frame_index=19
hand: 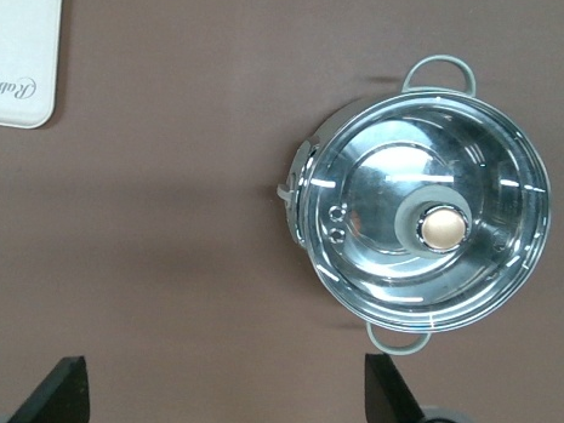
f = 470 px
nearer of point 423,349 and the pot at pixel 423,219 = The pot at pixel 423,219.
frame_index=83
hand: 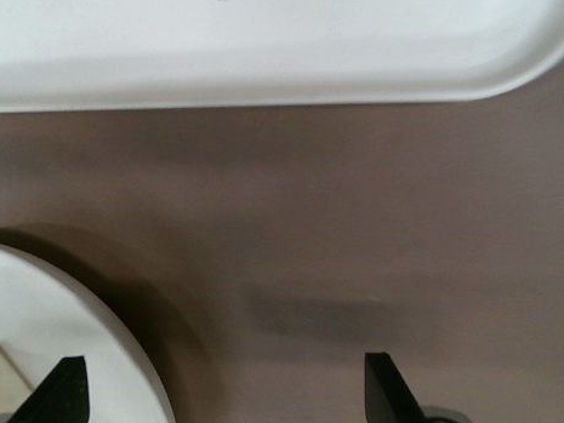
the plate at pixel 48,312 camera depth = 214 millimetres.
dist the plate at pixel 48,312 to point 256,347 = 98 millimetres.
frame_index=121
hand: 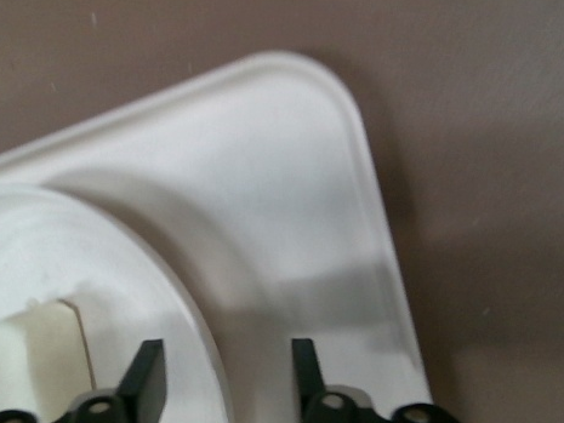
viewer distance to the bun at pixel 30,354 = 213 millimetres.
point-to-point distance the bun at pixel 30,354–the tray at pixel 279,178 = 143 millimetres.
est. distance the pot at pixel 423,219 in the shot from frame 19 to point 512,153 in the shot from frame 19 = 137 millimetres.
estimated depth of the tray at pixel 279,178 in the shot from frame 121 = 183 millimetres.
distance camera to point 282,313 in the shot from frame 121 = 193 millimetres.
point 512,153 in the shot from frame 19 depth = 476 millimetres.
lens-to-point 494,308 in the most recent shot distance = 167 millimetres.
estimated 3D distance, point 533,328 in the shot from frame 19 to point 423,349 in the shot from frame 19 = 143 millimetres.
